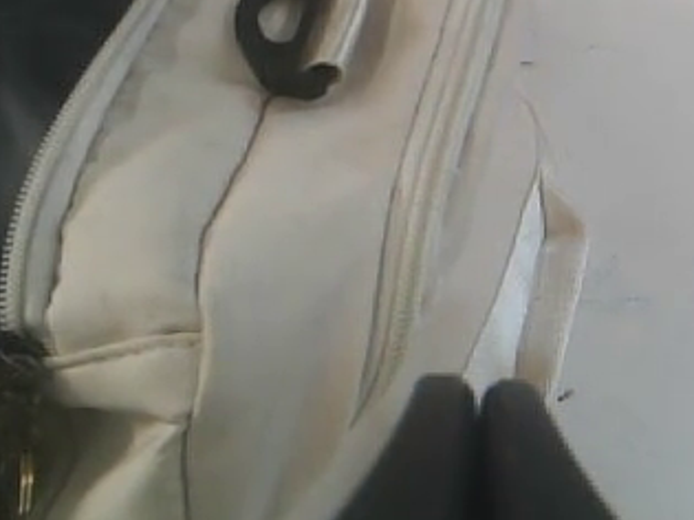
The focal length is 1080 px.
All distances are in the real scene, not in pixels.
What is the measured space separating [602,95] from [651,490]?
196 millimetres

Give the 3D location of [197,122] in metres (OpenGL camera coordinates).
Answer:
(-0.036, 0.033, -0.265)

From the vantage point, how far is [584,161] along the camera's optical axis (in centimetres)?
48.4

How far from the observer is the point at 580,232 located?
42.3cm

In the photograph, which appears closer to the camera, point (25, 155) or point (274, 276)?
point (274, 276)

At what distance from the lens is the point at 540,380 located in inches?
15.45

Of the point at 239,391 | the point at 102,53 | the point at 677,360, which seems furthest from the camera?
the point at 677,360

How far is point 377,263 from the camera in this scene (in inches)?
9.71

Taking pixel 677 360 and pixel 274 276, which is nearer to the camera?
pixel 274 276

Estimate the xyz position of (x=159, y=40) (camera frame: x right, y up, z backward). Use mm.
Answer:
(-47, 56, -282)

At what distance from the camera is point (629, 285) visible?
0.45 metres

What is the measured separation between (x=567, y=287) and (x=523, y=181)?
4.5 cm

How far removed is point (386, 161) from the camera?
0.26 metres

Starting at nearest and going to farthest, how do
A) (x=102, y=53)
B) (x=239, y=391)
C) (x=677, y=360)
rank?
1. (x=239, y=391)
2. (x=102, y=53)
3. (x=677, y=360)

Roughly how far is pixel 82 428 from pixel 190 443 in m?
0.03

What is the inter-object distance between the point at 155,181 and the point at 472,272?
167mm

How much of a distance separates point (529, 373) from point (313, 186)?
0.17 metres

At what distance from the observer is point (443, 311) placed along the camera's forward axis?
1.231 feet

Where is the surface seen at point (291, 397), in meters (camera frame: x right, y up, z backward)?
(-0.011, -0.029, -0.235)

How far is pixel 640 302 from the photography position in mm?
442

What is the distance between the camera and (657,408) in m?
0.42

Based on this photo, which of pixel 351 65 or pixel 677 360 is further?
pixel 677 360

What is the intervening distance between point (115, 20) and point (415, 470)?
22.7 cm
